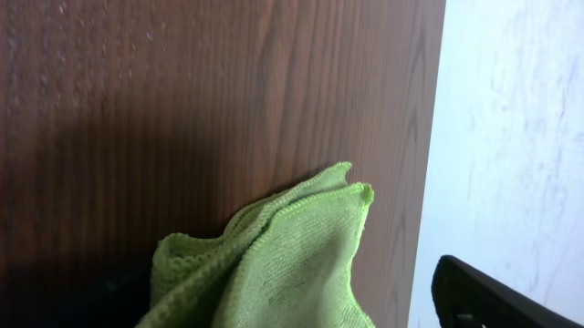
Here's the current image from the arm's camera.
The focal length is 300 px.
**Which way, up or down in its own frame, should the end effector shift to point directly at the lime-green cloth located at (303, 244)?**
Down

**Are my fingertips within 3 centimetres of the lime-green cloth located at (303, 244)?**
No

